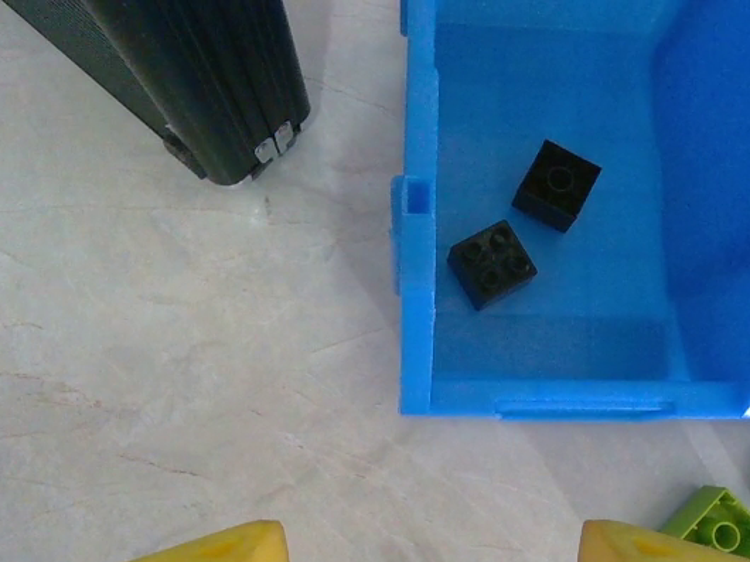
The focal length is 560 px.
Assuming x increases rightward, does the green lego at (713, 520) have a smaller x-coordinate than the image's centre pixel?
no
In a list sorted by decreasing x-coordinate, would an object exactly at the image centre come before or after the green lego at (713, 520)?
after
